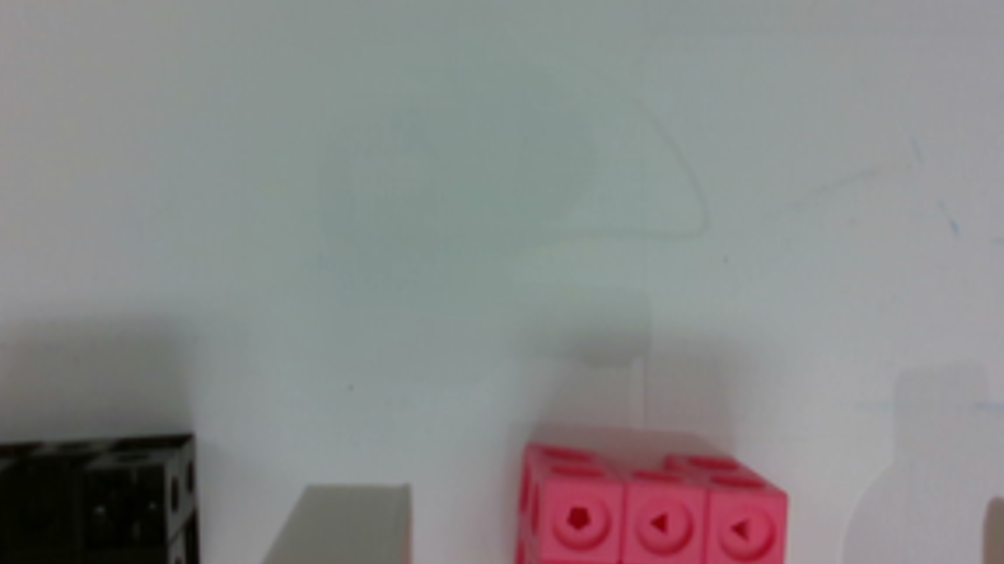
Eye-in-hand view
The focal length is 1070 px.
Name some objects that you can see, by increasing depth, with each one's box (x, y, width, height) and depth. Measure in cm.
black cube block: [0, 441, 115, 112]; 24.8 cm
black cube block: [84, 448, 101, 102]; 25.0 cm
pink cube block: [521, 445, 105, 119]; 25.5 cm
black cube block: [115, 434, 81, 84]; 27.4 cm
pink cube block: [665, 455, 87, 21]; 28.3 cm

